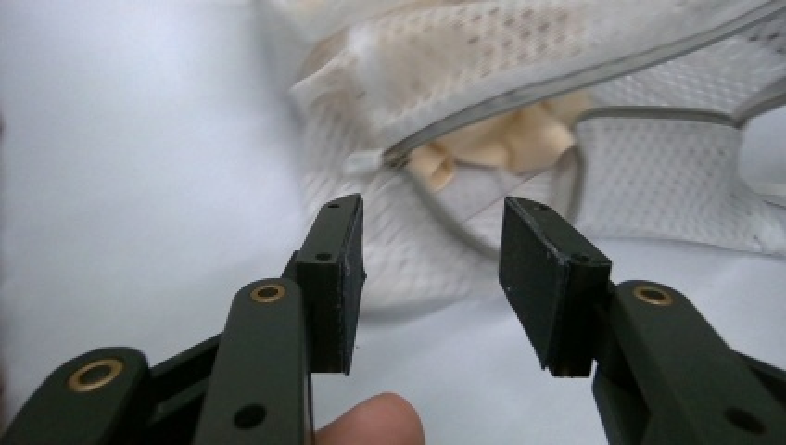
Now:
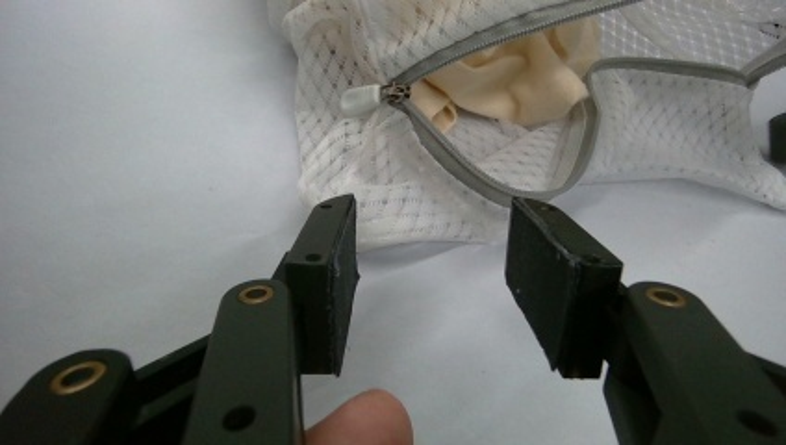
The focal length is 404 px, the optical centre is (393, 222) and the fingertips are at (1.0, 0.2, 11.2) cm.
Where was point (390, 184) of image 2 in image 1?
[390, 245]
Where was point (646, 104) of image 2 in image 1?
[633, 152]
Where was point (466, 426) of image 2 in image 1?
out of view
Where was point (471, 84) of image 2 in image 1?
[468, 138]
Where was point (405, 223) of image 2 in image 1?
[403, 284]
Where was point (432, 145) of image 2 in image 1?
[430, 205]
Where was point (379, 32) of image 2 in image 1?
[379, 104]
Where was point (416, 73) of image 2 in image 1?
[413, 142]
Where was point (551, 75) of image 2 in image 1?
[539, 126]
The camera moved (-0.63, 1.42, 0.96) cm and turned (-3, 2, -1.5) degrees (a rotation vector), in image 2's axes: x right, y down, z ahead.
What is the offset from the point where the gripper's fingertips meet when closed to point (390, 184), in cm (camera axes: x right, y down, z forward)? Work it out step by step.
In image 1: (390, 245)
Lens distortion: small
With the camera's turn undone = (390, 245) rotated by (3, -2, 1.5) degrees = (376, 224)
Parallax in y = 224 - 184 = 40 px
Pixels from centre = 224 - 222 = 2 px
Depth = (focal length * move down - pixels from centre * move ahead) / parallax = (404 * 1.42 - 2 * 0.96) / 40 = (573.68 - 1.92) / 40 = 571.76 / 40 = 14.3 cm
Right of the camera = (x - centre x) * depth / focal length = (390 - 393) * 14.3 / 404 = -0.1 cm
Down from the camera = (y - centre y) * depth / focal length = (184 - 222) * 14.3 / 404 = -1.3 cm
Offset = (right, down, depth) - fingertips = (-0.1, -1.3, 14.3) - (1.0, 0.2, 11.2) = (-1.1, -1.5, 3.1) cm
Would the fingertips close on that exact spot? no
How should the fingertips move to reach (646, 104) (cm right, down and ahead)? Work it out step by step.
In image 1: (633, 152)
Lens distortion: small
With the camera's turn undone = (633, 152) rotated by (3, -2, 1.5) degrees = (619, 138)
Parallax in y = 138 - 104 = 34 px
Pixels from centre = 138 - 222 = -84 px
Depth = (focal length * move down - pixels from centre * move ahead) / parallax = (404 * 1.42 - (-84) * 0.96) / 34 = (573.68 - (-80.64)) / 34 = 654.32 / 34 = 19.2 cm
Right of the camera = (x - centre x) * depth / focal length = (646 - 393) * 19.2 / 404 = 12.0 cm
Down from the camera = (y - centre y) * depth / focal length = (104 - 222) * 19.2 / 404 = -5.6 cm
Offset = (right, down, depth) - fingertips = (12.0, -5.6, 19.2) - (1.0, 0.2, 11.2) = (11.0, -5.8, 8.0) cm
Would the fingertips close on that exact spot? no
